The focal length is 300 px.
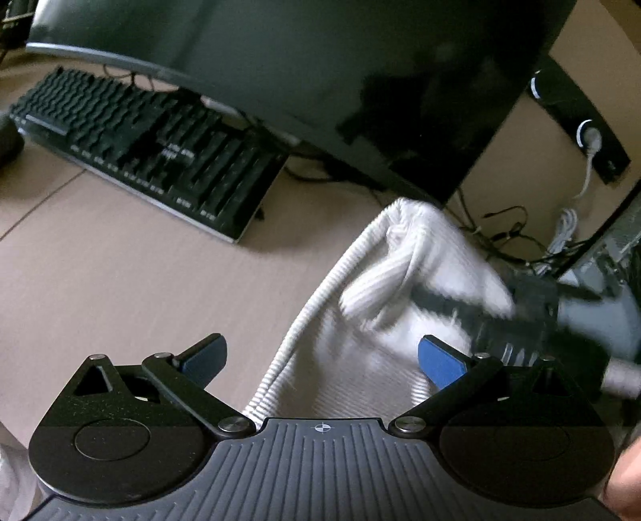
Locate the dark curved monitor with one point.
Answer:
[321,60]

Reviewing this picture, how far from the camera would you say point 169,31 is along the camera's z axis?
22.8 centimetres

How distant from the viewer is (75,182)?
229 millimetres

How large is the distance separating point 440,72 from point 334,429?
293mm

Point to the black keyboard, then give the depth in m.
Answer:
(152, 148), 0.260 m

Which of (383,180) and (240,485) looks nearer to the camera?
(240,485)

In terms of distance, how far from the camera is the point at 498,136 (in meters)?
0.396

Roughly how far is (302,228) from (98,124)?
0.281m

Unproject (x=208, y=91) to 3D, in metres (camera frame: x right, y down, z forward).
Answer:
(-0.125, -0.192, 0.272)

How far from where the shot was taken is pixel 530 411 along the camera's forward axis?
5.4 cm

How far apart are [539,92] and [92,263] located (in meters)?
0.611

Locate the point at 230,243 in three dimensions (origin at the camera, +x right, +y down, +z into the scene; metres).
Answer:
(-0.086, -0.021, 0.275)

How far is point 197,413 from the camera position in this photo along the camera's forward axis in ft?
0.208

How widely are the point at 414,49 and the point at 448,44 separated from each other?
3.4 cm

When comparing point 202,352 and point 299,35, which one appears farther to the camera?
point 299,35

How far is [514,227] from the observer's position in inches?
18.51

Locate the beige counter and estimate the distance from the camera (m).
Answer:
[120, 289], 0.196 m

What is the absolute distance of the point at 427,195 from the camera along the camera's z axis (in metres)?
0.295

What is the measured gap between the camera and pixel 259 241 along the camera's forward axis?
0.294 meters

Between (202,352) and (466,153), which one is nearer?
(202,352)
